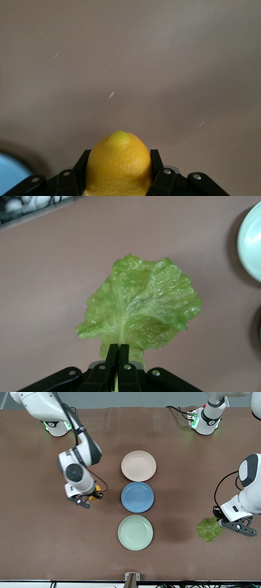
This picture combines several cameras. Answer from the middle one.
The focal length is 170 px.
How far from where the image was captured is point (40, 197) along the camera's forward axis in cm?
36.9

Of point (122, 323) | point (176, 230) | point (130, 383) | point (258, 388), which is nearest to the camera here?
point (130, 383)

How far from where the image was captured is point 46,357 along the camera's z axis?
0.410 m

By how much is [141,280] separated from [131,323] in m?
0.047

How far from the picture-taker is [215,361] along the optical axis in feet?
1.353

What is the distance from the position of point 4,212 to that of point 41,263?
129mm

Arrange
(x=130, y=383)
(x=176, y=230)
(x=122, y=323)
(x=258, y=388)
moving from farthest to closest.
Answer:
(x=258, y=388) > (x=176, y=230) > (x=122, y=323) > (x=130, y=383)

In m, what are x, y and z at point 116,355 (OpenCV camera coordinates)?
(-0.012, 0.050, 0.139)

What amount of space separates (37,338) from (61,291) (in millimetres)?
127

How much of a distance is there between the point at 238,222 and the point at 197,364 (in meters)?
0.342

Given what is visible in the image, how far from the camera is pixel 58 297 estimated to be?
1.312ft

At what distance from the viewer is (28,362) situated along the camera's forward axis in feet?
1.347

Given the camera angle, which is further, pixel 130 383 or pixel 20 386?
pixel 20 386

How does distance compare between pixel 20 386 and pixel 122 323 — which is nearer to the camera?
pixel 122 323

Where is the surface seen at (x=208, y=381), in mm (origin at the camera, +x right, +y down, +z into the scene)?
(191, 214, 416)

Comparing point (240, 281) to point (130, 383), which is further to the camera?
point (240, 281)

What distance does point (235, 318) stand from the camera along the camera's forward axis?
405 mm

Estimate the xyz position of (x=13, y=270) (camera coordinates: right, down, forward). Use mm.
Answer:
(-273, -55, 395)

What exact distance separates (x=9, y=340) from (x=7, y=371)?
77 millimetres

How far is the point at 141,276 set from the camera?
0.186m

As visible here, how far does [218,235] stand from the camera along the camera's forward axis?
391 millimetres

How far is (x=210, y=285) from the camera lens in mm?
400

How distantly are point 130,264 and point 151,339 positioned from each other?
85 mm
